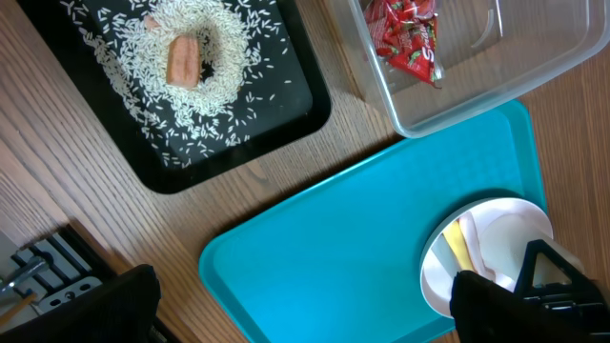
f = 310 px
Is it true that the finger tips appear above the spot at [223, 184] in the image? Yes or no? no
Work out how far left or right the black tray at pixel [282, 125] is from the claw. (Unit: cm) 2.4 to the left
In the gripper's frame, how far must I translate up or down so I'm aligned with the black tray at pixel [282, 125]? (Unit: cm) 2.3 down
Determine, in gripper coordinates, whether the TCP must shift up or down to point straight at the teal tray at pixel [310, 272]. down
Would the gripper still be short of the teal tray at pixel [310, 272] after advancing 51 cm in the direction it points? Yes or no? no
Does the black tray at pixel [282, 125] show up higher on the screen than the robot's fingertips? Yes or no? yes
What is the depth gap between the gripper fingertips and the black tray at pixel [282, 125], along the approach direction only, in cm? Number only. 23.3
